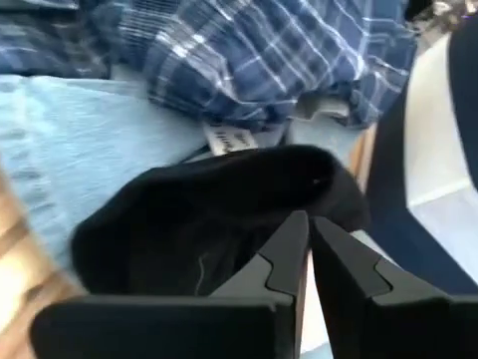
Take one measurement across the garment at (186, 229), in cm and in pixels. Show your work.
Actual size ≈ 13.7 cm
Edge pixels: (72, 253), (362, 194)
Apparent size = √((362 - 72)² + (253 - 194)²) = 296 px
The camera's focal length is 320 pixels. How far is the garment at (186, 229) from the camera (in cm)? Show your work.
Depth = focal length × actual size / apparent size = 320 × 13.7 / 296 = 14.8 cm
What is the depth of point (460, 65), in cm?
36.0
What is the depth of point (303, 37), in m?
0.187
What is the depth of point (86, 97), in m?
0.186
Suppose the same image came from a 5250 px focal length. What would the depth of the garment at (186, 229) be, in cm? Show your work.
Depth = focal length × actual size / apparent size = 5250 × 13.7 / 296 = 243.0 cm
